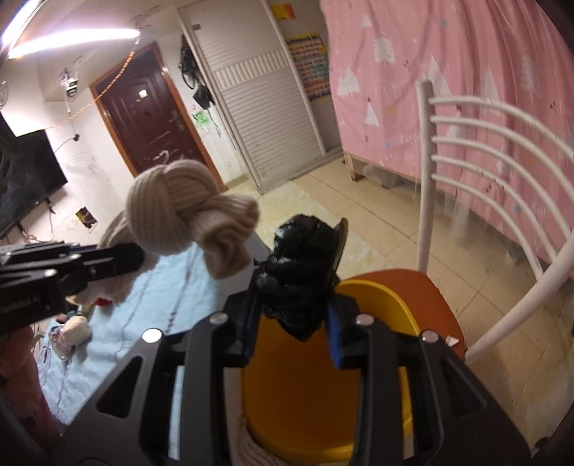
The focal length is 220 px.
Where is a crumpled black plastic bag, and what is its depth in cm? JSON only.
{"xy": [305, 272], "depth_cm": 9.0}
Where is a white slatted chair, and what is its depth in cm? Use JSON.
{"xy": [477, 172], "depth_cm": 23.9}
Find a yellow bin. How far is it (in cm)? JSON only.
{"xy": [308, 412], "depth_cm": 28.8}
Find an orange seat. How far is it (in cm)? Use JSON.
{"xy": [419, 290], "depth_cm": 43.8}
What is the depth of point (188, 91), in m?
1.861
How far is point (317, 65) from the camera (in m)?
1.712
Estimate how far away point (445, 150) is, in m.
0.785
